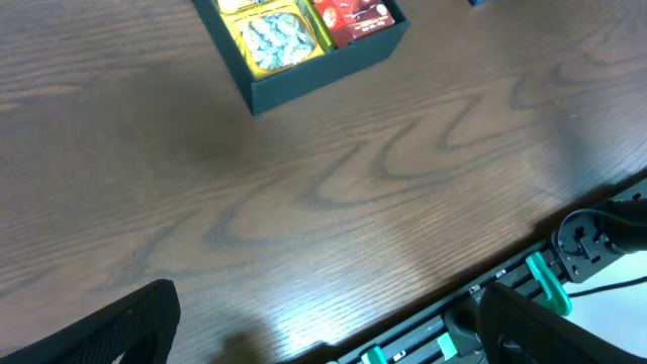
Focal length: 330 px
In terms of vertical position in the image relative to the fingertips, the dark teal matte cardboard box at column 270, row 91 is further up.
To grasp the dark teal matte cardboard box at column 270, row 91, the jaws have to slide left.
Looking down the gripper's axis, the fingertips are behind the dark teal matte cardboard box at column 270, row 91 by 297 millimeters.
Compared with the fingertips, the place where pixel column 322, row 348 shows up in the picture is lower.
